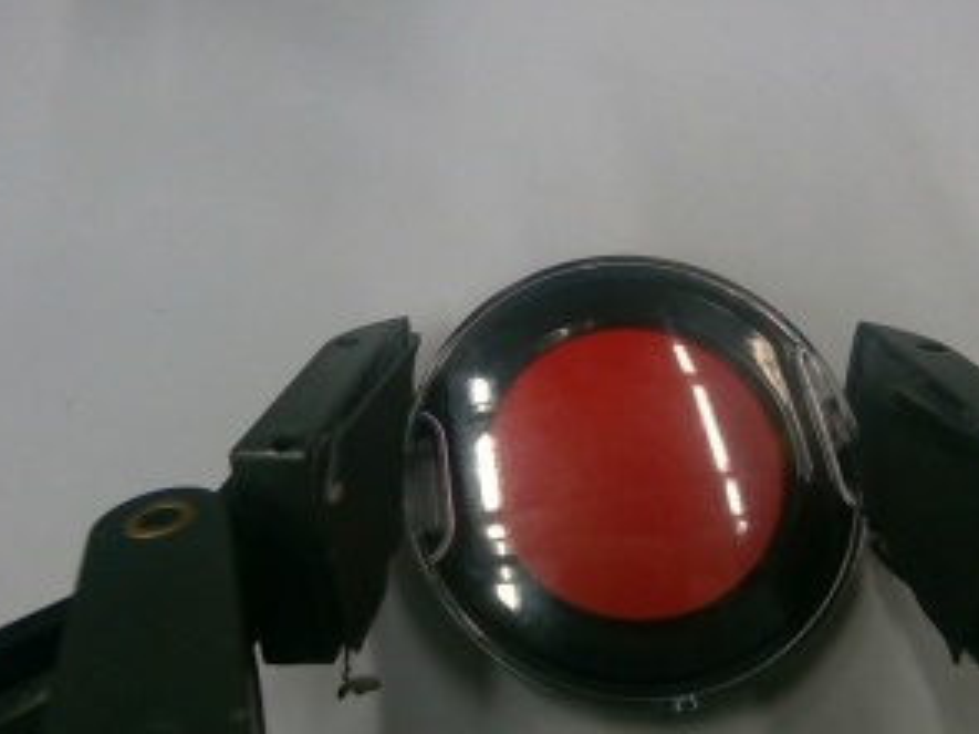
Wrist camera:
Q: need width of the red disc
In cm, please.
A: 4 cm
